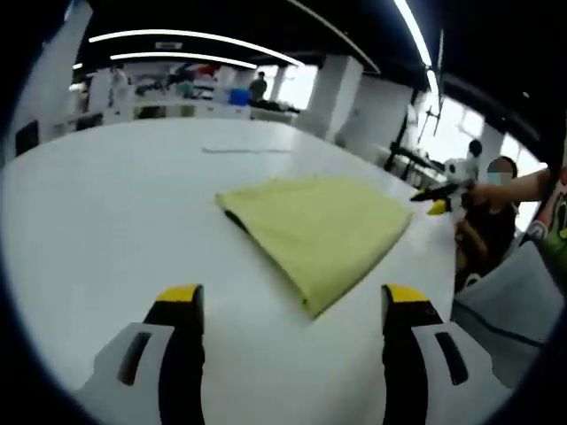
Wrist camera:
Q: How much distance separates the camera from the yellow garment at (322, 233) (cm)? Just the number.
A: 24.6
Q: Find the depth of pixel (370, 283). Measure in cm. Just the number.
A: 19.0
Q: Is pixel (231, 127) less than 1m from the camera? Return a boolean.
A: true
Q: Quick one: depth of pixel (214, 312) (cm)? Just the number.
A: 12.3
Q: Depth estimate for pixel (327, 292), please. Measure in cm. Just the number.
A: 16.6
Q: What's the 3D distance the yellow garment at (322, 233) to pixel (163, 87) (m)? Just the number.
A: 6.494
